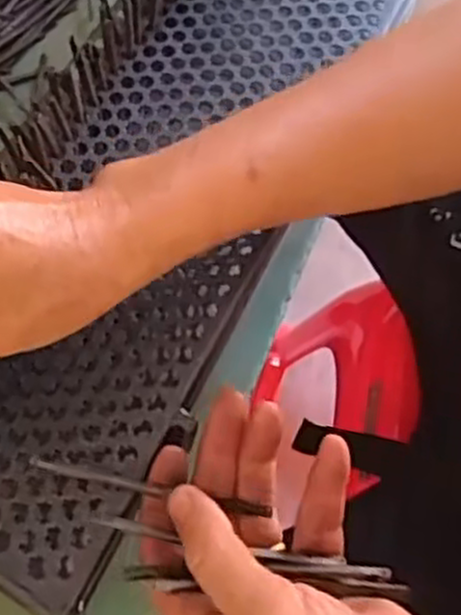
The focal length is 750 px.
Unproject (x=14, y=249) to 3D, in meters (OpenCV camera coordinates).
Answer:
(-0.071, -0.019, 0.243)

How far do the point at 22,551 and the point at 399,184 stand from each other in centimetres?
21.0

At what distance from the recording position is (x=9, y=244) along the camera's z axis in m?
0.24

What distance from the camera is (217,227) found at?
0.28m

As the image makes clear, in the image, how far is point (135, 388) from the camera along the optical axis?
332 millimetres

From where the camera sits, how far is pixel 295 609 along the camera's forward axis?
27.4 centimetres

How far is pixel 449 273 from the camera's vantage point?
1.669ft

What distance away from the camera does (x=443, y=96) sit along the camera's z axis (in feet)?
0.97

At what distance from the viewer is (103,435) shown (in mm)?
325

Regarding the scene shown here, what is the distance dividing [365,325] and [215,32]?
333 millimetres

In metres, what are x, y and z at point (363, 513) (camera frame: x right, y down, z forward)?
(0.083, 0.128, 0.545)

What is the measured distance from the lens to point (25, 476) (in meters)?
0.32

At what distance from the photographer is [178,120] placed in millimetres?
375

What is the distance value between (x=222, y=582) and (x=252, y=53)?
253 mm

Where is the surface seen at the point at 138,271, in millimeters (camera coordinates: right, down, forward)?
(-34, -14, 274)

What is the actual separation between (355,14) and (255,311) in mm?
174
